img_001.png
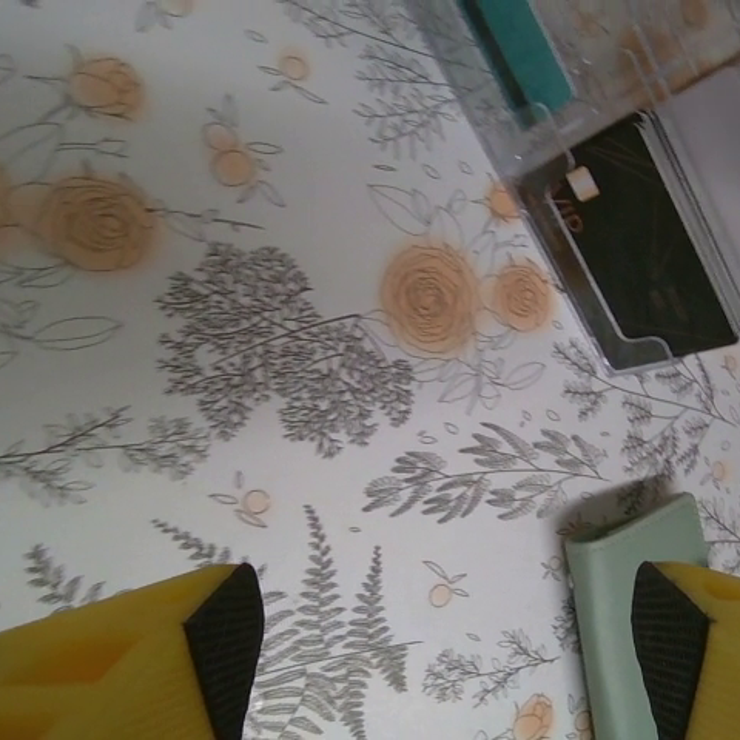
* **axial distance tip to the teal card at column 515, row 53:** 16.9 centimeters.
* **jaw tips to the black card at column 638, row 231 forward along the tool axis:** 14.9 centimeters.
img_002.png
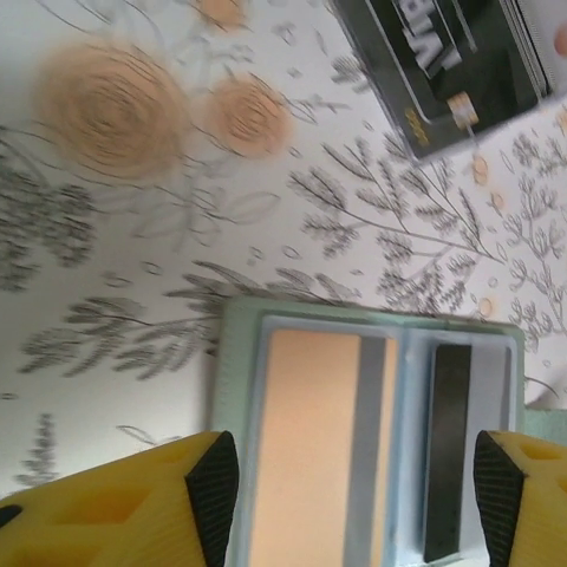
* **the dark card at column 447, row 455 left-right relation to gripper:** Right.
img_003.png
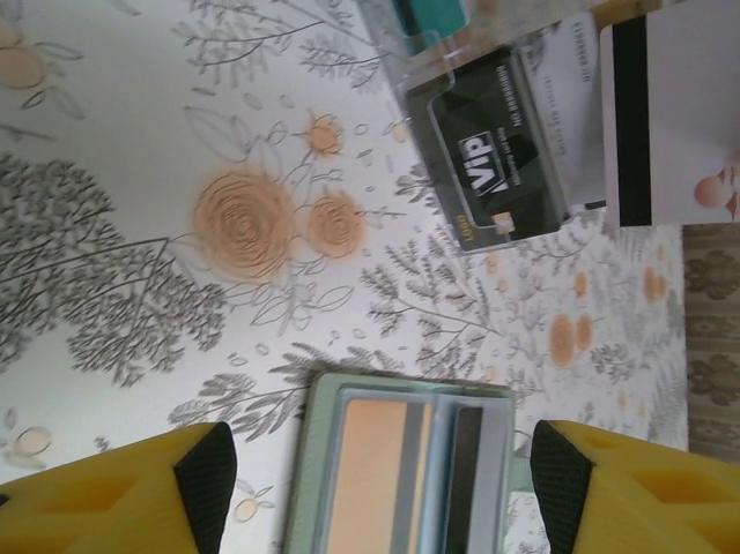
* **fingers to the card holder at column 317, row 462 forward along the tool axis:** 5.5 centimeters.
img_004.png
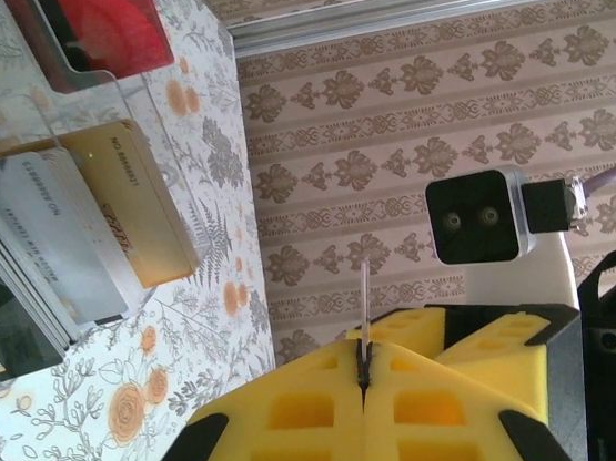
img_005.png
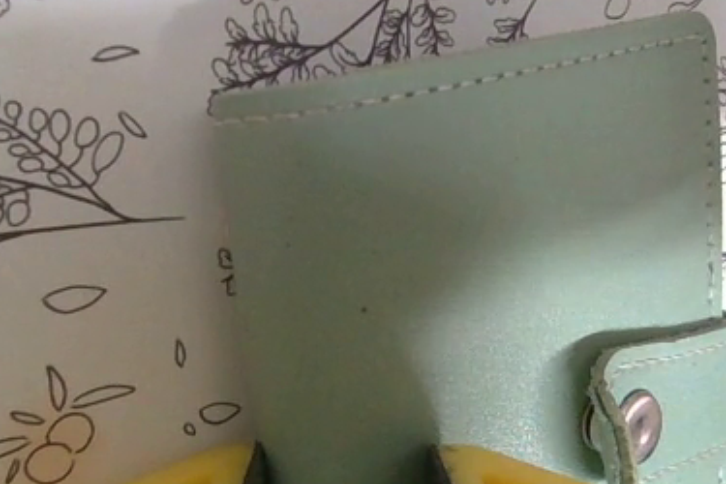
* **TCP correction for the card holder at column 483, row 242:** 1.6 centimeters right, then 2.9 centimeters up.
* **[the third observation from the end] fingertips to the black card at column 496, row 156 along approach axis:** 15.1 centimeters.
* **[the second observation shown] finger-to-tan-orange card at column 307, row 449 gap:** 6.7 centimeters.
